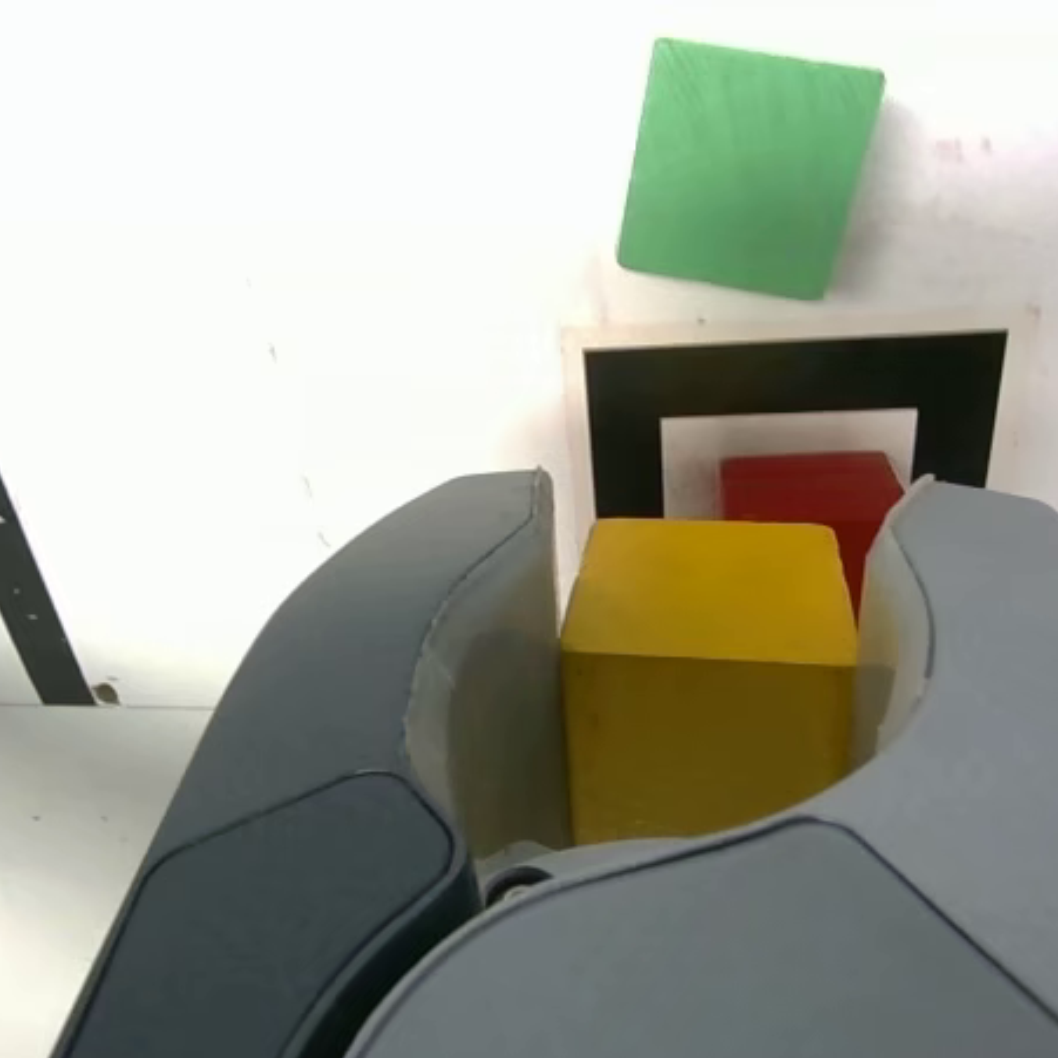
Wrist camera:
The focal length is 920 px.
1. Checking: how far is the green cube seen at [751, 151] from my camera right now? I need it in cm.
~16 cm
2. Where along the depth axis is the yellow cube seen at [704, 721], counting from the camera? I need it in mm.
~122 mm
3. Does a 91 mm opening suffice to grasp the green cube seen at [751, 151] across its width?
yes
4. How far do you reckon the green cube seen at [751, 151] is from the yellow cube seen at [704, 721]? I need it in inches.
~4 in
